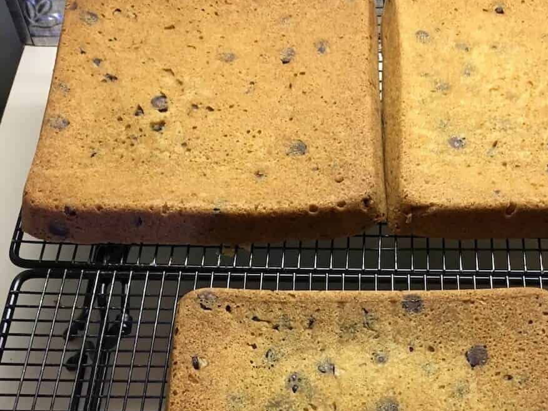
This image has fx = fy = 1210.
Question: Depth to the golden brown cake crust near (209, 114), please.
Options: 77 cm | 51 cm
Answer: 77 cm

